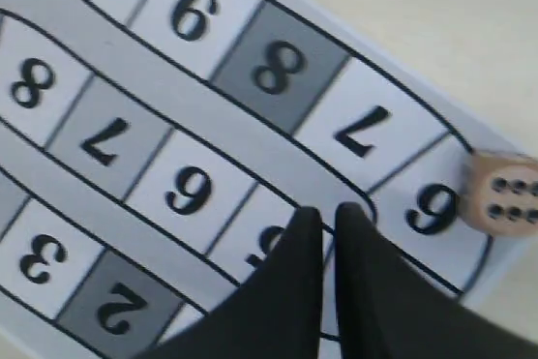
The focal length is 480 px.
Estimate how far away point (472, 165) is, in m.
0.180
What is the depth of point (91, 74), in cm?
22.0
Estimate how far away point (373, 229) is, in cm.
10.0
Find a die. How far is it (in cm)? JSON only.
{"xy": [508, 193], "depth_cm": 17.1}
